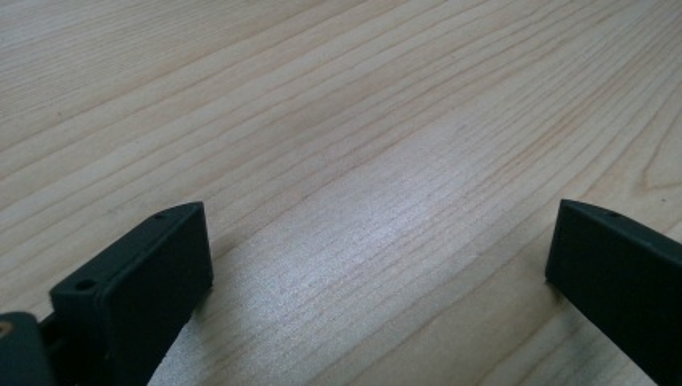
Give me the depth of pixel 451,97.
I'd say 5.9 in.
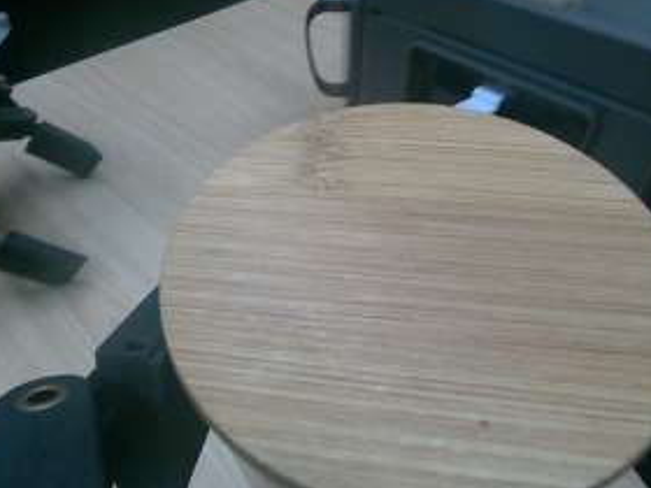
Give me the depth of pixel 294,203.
I'd say 3.3 in.
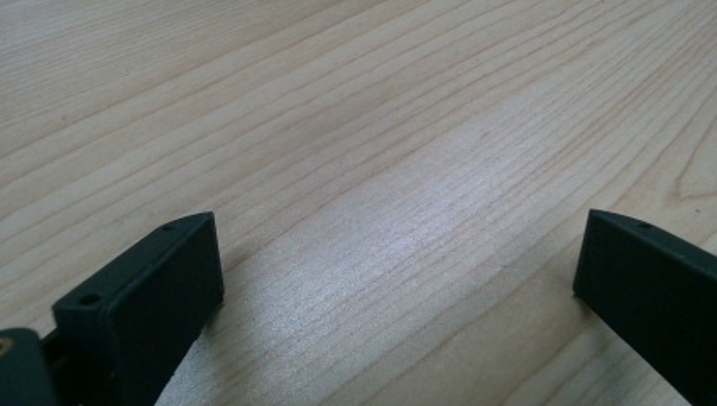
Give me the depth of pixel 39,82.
I'd say 6.0 in.
